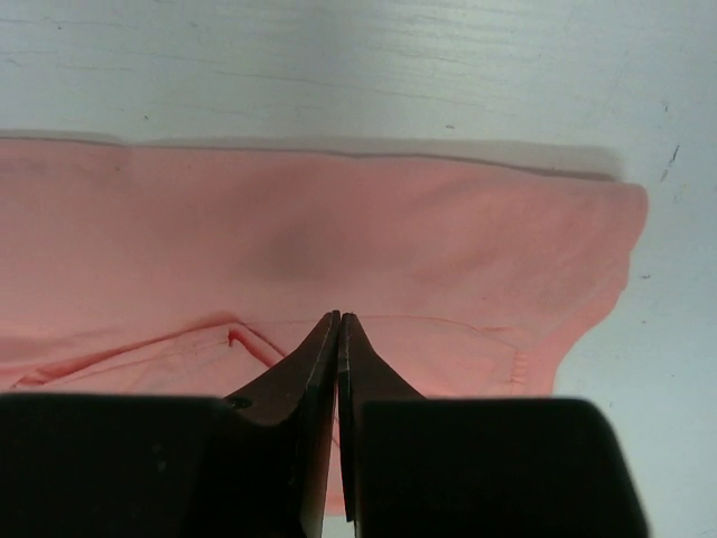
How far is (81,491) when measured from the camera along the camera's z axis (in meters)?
0.031

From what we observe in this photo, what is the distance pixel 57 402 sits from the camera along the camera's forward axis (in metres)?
0.035

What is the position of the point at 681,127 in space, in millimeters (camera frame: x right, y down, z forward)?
(130, -60, 174)

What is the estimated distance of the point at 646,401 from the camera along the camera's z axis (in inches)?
9.84

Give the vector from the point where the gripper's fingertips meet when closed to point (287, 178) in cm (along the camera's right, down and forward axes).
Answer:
(-2.1, -5.4, 2.1)

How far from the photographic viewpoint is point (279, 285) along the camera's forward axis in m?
0.193

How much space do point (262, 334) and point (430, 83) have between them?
12.8 centimetres

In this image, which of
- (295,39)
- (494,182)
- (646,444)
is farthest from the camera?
(646,444)

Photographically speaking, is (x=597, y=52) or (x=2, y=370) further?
(x=2, y=370)

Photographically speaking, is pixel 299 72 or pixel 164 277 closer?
pixel 299 72

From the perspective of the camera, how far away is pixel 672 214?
193mm

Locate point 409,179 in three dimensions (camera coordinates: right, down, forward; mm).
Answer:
(20, -38, 175)

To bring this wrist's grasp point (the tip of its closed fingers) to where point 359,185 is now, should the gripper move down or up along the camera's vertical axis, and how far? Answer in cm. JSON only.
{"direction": "up", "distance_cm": 5.2}

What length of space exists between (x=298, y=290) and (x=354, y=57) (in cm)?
9.6

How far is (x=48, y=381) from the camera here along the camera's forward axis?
200mm

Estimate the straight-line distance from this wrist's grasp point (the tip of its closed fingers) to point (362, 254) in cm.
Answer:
4.9

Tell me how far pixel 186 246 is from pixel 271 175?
4.7 cm

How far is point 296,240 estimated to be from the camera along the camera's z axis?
18.2cm

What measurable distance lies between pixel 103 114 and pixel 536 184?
167 millimetres

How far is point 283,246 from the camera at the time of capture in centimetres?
18.3

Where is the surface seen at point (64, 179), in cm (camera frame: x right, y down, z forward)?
(-11.3, -3.7, 16.7)

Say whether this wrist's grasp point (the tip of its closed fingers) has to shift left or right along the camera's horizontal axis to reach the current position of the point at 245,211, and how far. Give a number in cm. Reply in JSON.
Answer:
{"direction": "left", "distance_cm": 3.9}

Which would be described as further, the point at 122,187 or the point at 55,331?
the point at 55,331

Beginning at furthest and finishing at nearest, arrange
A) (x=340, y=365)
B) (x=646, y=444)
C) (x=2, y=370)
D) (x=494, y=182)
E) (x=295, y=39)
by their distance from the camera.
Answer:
(x=646, y=444) → (x=2, y=370) → (x=494, y=182) → (x=295, y=39) → (x=340, y=365)

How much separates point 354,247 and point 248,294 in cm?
5.2

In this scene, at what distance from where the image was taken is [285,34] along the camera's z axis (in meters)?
0.152
